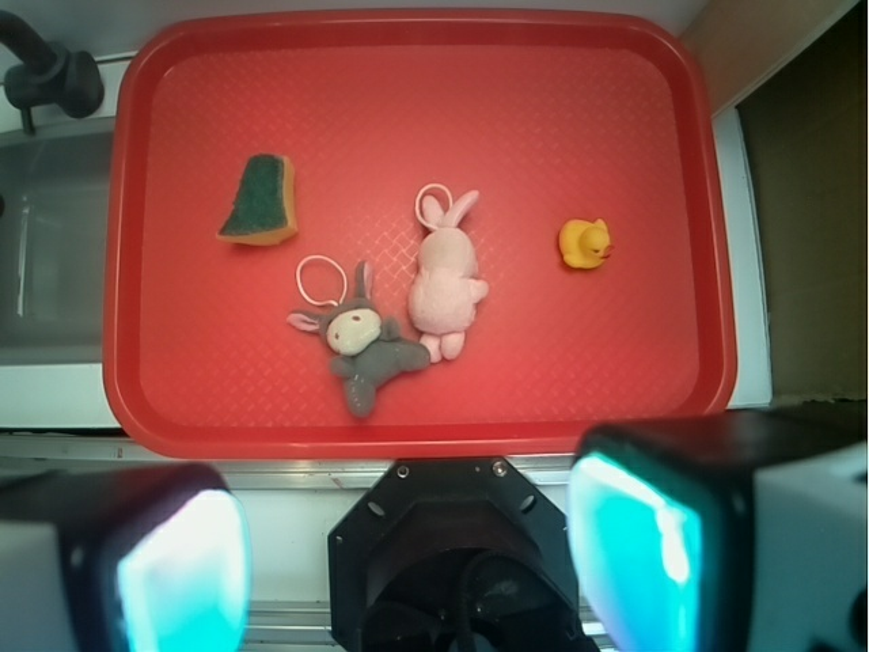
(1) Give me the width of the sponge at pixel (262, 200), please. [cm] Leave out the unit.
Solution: 3.5
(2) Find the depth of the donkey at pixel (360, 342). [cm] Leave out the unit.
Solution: 27.1
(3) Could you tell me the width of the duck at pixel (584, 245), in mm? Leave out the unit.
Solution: 32
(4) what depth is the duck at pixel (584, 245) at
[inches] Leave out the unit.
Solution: 11.2
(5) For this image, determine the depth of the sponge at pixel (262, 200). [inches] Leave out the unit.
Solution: 10.5
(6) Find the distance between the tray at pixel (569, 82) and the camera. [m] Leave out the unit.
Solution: 0.306
